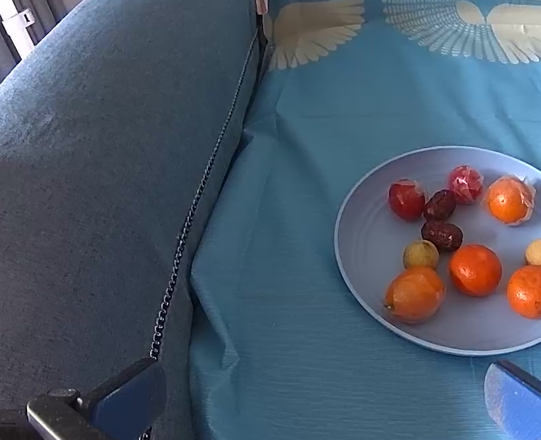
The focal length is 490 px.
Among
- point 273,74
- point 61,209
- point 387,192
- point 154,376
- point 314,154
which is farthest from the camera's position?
point 273,74

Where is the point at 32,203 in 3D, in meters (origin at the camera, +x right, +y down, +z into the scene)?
(-0.138, -0.011, 0.261)

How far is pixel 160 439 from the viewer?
0.846ft

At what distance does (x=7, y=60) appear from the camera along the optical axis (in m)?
0.77

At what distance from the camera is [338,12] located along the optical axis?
627 millimetres

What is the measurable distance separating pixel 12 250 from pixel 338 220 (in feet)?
0.76

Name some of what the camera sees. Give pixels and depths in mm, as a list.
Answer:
- denim-blue armrest (93,149): 302 mm
- pale blue plate (362,281): 339 mm

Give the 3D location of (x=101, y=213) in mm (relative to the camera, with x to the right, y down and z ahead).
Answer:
(-104, -5, 288)

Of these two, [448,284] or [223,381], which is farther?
[448,284]

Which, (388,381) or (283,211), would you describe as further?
(283,211)

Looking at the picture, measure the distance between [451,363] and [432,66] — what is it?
0.38 metres

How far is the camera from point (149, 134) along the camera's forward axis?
350 millimetres

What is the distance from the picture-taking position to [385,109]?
494 mm

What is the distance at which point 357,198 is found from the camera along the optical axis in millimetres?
386

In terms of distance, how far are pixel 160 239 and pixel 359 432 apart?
0.18m

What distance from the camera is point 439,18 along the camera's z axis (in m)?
0.60

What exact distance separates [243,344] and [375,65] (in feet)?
1.25

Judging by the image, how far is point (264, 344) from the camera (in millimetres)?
329
